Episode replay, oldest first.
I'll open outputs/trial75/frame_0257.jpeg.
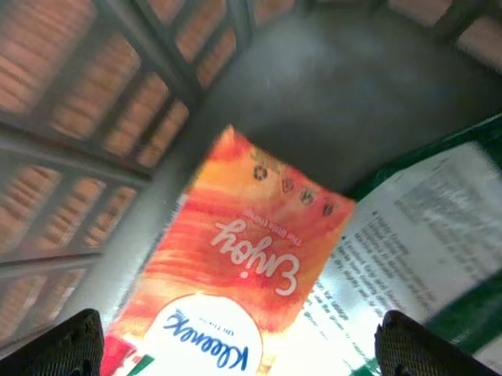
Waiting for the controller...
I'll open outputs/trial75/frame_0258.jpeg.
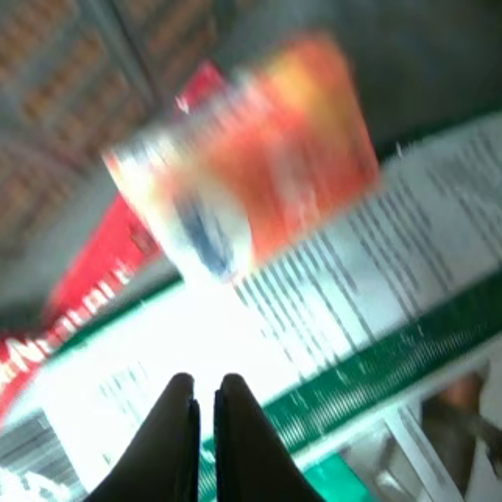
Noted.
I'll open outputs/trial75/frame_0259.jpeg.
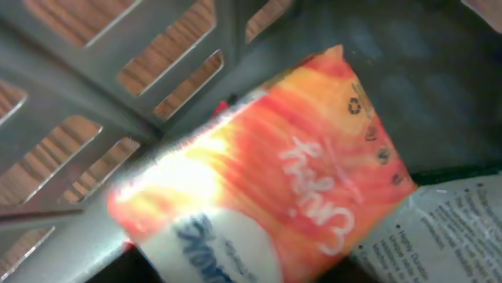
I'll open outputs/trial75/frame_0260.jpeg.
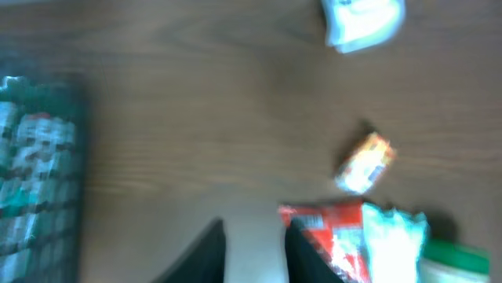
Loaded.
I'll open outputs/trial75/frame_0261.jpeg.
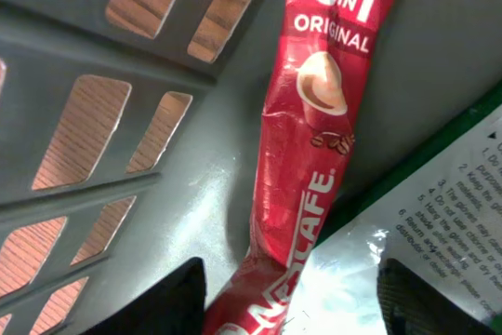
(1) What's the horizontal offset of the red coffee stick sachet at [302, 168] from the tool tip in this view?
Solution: 0.4 cm to the right
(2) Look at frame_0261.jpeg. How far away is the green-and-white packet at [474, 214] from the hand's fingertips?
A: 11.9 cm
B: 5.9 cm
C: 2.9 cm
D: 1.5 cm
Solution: B
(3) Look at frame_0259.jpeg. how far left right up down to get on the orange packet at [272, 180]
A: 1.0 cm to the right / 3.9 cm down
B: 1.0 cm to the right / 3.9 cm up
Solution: B
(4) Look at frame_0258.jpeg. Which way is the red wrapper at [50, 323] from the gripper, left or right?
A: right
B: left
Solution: B
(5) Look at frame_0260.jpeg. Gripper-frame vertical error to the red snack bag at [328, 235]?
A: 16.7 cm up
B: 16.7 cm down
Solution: B
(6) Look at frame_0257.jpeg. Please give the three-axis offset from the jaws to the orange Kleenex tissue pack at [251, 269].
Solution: 0.6 cm to the right / 0.1 cm up / 2.5 cm forward
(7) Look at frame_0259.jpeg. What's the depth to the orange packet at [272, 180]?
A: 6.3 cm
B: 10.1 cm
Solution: A
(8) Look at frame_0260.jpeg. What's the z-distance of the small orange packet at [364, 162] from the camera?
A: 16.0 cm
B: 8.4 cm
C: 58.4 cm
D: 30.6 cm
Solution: D
